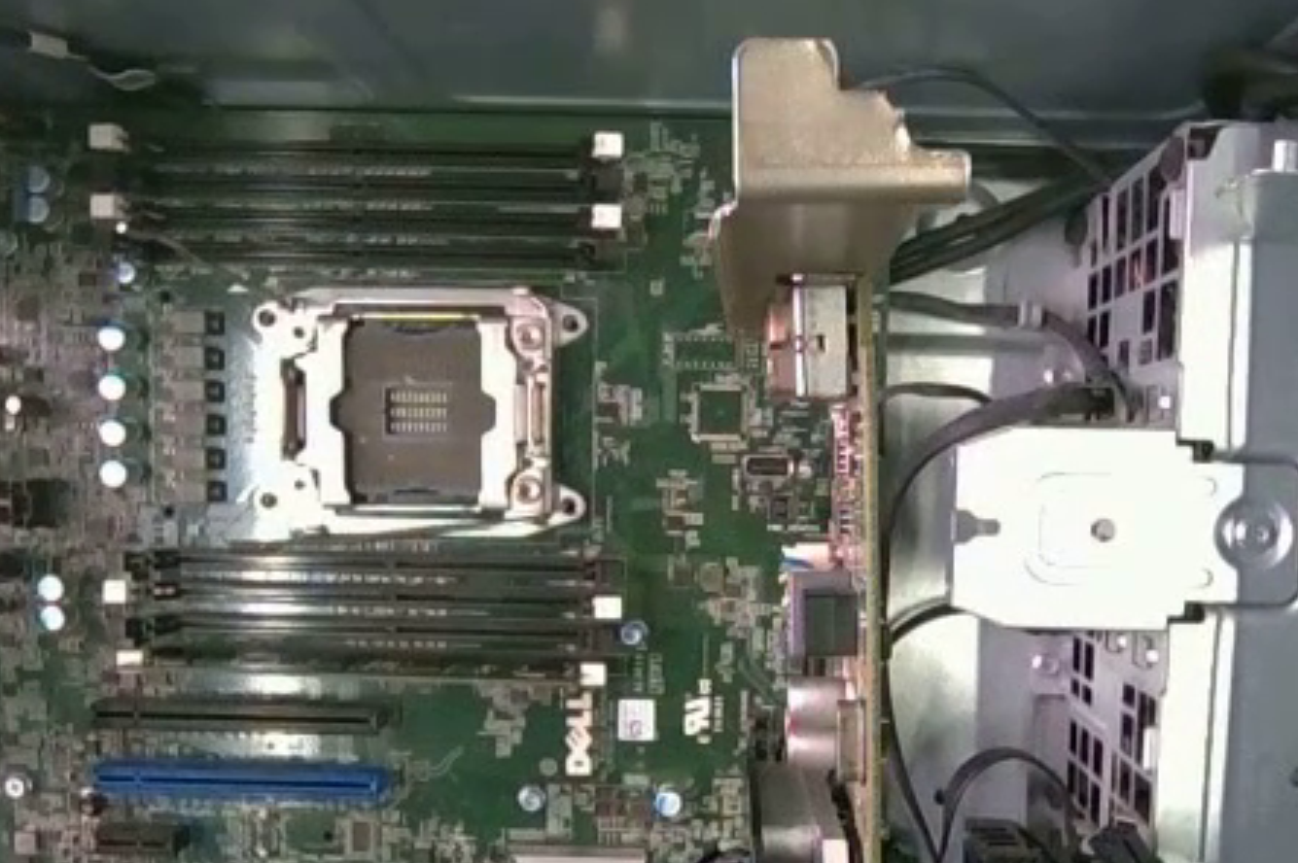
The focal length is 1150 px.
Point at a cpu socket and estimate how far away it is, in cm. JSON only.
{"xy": [415, 395], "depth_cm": 35.1}
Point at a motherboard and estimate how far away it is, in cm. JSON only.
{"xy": [389, 502], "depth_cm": 35.4}
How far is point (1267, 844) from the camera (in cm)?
28.2
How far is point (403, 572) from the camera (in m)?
0.36
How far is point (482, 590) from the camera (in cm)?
35.7
